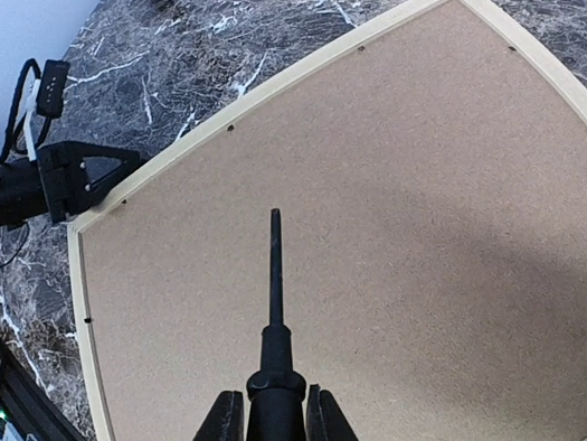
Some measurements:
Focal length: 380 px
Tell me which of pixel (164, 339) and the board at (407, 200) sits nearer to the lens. the board at (407, 200)
